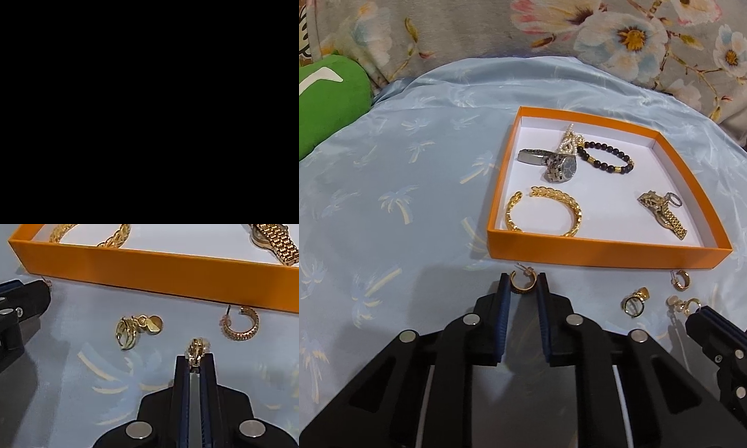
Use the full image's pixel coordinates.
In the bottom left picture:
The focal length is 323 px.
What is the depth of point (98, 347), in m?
0.158
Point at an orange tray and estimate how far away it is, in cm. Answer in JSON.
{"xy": [183, 286], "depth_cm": 16.4}
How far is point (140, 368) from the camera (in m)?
0.148
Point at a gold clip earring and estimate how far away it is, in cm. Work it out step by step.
Pixel: (137, 328)
Edges: (116, 338), (159, 316)
Apparent span = sqrt((159 - 116)**2 + (338 - 316)**2) = 48 px
True span ~ 2.5 cm
Depth = focal length * true span / apparent span = 323 * 2.5 / 48 = 16.8 cm
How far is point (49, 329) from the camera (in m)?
0.170
